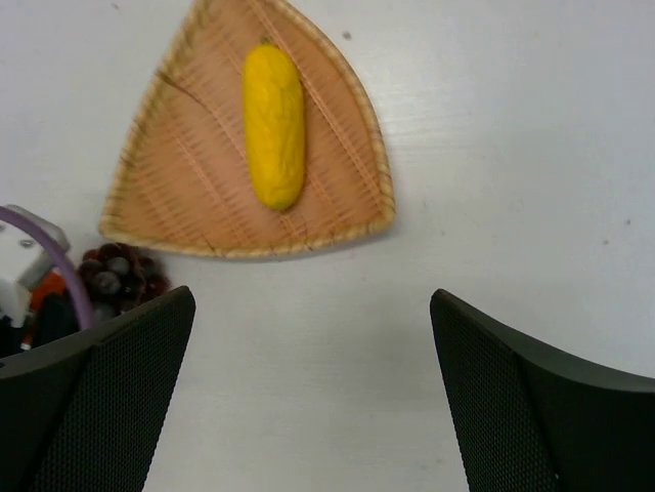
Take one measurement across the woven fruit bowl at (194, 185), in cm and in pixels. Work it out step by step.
Actual span ≈ 19.6 cm
Edge pixels: (131, 129), (380, 129)
Span in pixels = 380 − 131 = 249 px
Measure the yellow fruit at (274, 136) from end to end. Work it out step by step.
Actual span ≈ 11.9 cm
Edge pixels: (274, 45), (274, 209)
Span in pixels = 209 − 45 = 164 px
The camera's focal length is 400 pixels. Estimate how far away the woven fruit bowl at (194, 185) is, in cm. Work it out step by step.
Distance = focal length × actual span ÷ span in pixels = 400 × 19.6 ÷ 249 = 31.5 cm
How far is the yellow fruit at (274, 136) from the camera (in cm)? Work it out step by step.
Distance = focal length × actual span ÷ span in pixels = 400 × 11.9 ÷ 164 = 29.0 cm
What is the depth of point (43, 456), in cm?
7.3
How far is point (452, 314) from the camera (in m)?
0.125
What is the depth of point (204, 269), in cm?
36.6
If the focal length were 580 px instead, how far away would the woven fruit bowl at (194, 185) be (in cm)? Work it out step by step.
Distance = focal length × actual span ÷ span in pixels = 580 × 19.6 ÷ 249 = 45.7 cm
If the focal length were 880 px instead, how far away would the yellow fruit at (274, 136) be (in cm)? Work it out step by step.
Distance = focal length × actual span ÷ span in pixels = 880 × 11.9 ÷ 164 = 63.9 cm
